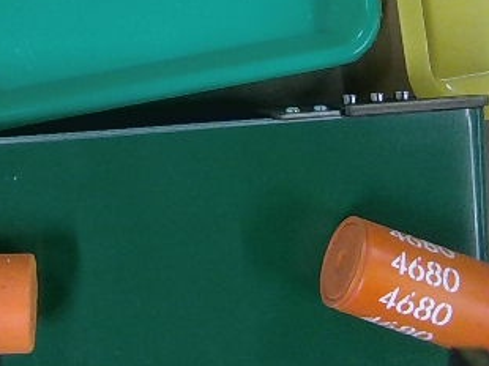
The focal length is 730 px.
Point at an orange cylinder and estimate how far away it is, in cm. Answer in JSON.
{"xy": [426, 292], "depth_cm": 34.1}
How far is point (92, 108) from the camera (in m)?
0.406
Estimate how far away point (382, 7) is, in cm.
42.2
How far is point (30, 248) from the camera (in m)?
0.367
